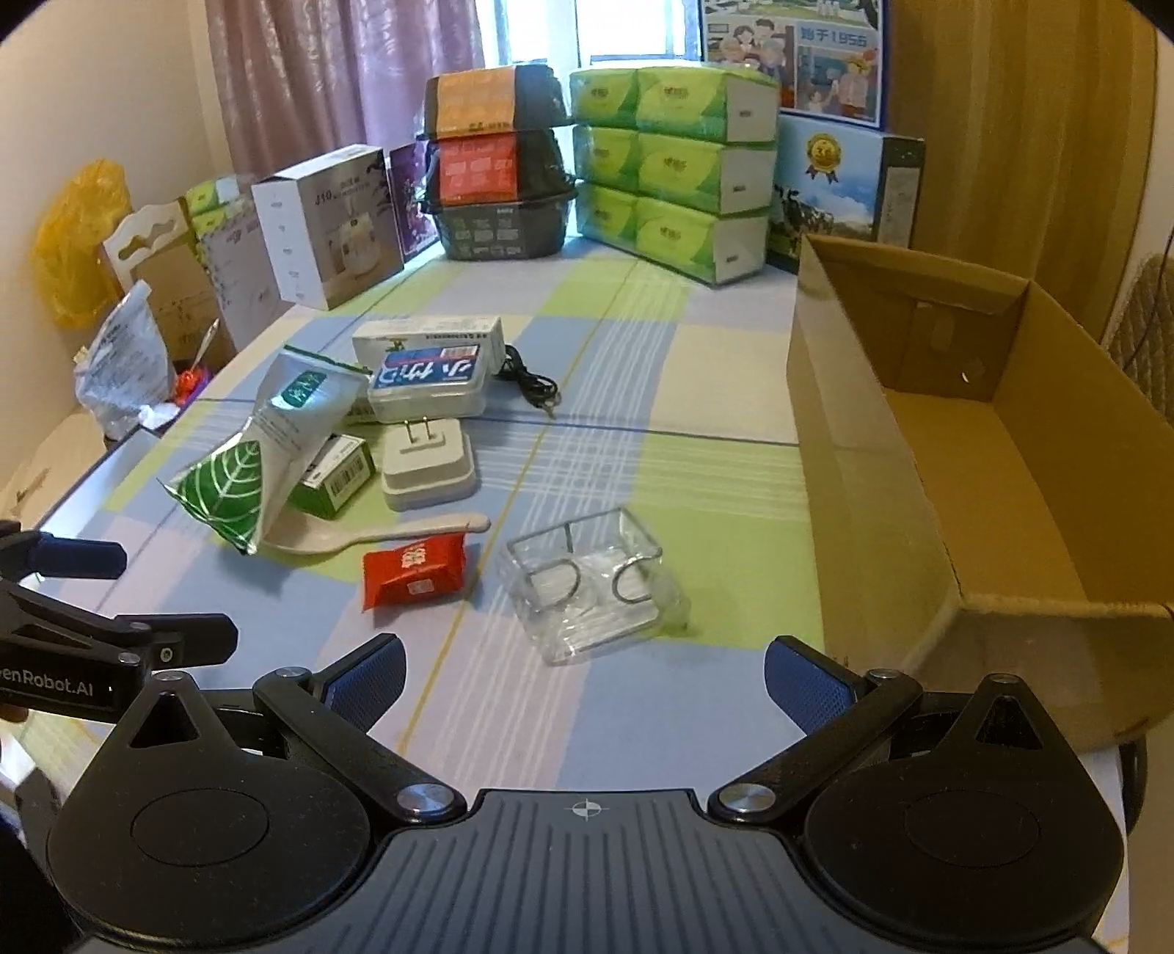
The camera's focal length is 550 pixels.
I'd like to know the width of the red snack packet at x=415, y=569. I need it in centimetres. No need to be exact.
3
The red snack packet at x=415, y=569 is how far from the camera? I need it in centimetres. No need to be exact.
29
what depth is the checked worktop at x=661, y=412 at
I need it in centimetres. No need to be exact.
41
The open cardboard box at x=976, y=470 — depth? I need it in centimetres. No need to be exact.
35
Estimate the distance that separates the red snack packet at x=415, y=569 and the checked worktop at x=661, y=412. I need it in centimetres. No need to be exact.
22
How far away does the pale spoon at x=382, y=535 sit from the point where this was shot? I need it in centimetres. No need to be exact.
34
